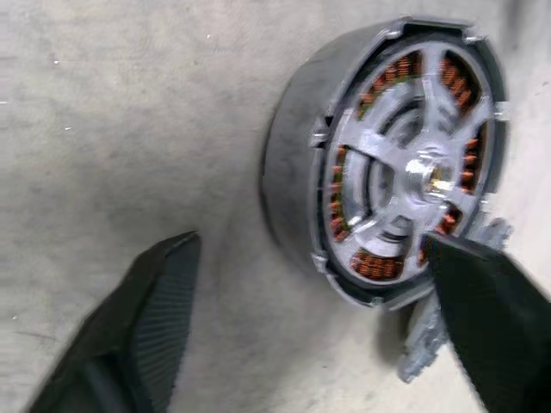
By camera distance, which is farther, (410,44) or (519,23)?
(519,23)

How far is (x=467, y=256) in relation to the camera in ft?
0.25

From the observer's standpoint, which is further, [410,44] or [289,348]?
[289,348]

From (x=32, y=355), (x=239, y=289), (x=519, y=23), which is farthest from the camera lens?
(x=519, y=23)

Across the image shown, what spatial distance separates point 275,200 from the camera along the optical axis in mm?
113

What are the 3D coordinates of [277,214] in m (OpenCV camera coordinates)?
(0.002, 0.003, 0.115)

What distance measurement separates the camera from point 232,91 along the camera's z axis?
102 mm

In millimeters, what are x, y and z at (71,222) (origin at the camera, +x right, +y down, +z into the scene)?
(-53, 4, 88)

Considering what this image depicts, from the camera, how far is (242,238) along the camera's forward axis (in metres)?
0.12

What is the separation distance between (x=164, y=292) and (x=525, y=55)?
0.24 metres

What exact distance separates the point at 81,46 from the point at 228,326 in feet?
0.33

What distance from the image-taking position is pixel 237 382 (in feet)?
0.45

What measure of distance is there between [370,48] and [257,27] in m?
0.03

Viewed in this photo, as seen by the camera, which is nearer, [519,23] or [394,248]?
[394,248]

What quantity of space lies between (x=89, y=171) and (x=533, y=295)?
0.341ft

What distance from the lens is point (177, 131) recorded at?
9.7 centimetres

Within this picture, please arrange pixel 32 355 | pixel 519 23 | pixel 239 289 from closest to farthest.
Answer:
pixel 32 355 < pixel 239 289 < pixel 519 23

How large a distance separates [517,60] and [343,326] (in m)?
0.18

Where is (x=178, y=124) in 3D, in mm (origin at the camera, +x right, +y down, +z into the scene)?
(-26, -24, 96)

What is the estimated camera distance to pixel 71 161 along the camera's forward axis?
0.278ft

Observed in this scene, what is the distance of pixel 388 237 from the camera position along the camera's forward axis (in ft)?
0.42

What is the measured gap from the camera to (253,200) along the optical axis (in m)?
0.12

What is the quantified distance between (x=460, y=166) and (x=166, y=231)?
113 millimetres
